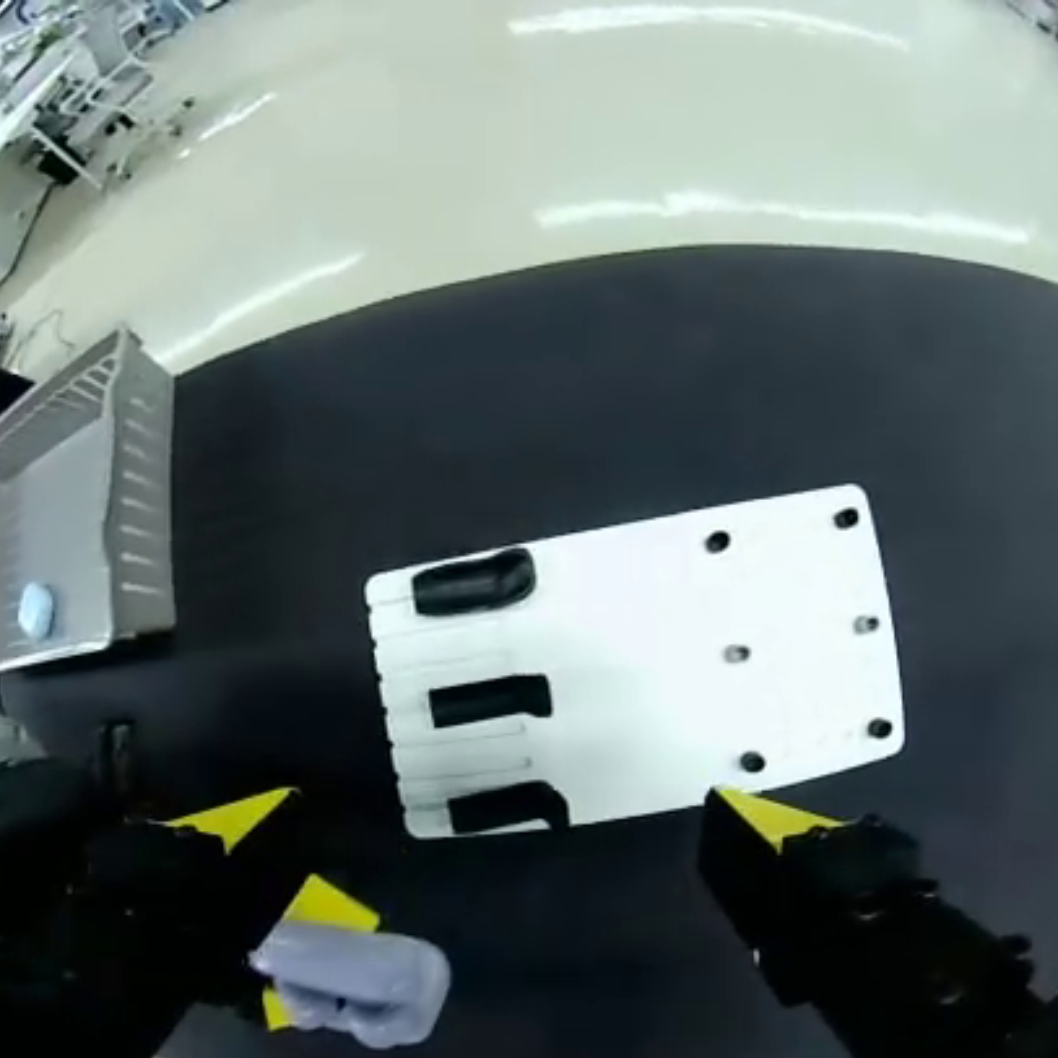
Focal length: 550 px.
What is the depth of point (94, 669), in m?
0.353
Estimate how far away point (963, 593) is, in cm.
25.8
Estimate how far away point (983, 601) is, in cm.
25.5
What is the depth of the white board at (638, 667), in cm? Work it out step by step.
Actual size ≈ 15.6 cm
Edges: (613, 529), (664, 810)
Size in the image = √((664 - 613)² + (810 - 529)²) = 286 px
Depth = focal length · actual size / size in the image = 550 · 15.6 / 286 = 30.0 cm
